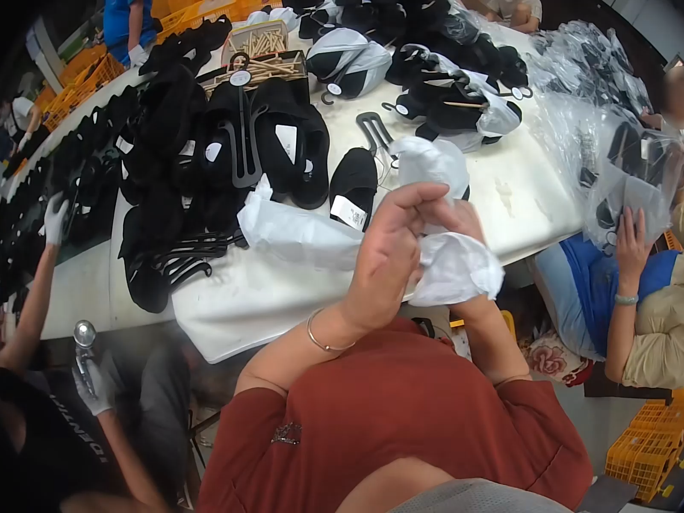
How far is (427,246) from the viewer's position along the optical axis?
0.211 meters

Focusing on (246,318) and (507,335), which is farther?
(246,318)

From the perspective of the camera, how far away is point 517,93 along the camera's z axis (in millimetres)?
485

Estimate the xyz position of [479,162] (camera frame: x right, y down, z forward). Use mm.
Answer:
(351, -244, 584)

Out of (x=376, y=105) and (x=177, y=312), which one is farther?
(x=376, y=105)

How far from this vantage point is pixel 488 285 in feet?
0.583

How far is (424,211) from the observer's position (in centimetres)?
20.2

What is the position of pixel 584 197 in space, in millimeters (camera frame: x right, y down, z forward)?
(734, -182, 533)

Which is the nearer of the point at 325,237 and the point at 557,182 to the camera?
the point at 325,237

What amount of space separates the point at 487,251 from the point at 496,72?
0.971m

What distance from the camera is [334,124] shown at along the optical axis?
60.3 centimetres

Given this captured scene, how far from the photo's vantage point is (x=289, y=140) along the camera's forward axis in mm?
446

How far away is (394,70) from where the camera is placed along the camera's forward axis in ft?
2.142

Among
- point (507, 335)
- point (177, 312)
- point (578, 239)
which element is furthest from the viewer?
point (578, 239)

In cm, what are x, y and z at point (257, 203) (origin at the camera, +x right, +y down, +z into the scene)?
(-12.9, -7.9, 37.9)

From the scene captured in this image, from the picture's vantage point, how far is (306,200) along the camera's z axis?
515 mm

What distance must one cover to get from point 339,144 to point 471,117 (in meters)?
0.335

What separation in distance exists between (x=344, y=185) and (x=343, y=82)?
316mm

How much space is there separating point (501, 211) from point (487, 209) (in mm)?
44

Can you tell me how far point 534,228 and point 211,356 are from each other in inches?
32.64

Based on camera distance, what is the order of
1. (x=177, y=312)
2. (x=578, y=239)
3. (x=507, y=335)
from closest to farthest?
1. (x=507, y=335)
2. (x=177, y=312)
3. (x=578, y=239)

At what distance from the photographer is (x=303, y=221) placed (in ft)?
1.029

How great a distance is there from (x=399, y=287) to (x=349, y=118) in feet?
1.846
